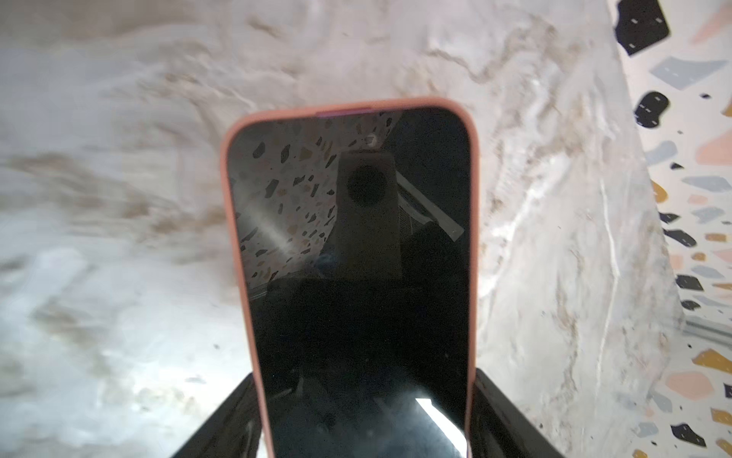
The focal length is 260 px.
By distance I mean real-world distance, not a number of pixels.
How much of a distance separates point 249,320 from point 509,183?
0.658 feet

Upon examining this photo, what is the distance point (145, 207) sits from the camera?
101mm

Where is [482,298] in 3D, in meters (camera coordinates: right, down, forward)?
(0.099, 0.043, 0.209)

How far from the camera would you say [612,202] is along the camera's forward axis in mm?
284

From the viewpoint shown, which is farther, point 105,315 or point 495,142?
point 495,142

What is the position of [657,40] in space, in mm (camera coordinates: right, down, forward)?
(277, -176, 241)

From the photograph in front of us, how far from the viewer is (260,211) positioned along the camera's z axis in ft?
0.246

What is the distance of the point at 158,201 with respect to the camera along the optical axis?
0.337 ft

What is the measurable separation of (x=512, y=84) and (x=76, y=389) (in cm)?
28.2

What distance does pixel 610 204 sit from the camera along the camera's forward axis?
0.927 feet

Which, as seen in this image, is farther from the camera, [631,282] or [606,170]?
[631,282]

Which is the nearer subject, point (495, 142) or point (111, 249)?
point (111, 249)

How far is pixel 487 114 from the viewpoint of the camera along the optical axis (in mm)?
175

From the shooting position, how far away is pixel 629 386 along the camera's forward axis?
435mm

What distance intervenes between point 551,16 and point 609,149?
0.492ft

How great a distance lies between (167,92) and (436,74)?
135mm

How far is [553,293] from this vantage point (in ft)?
0.851
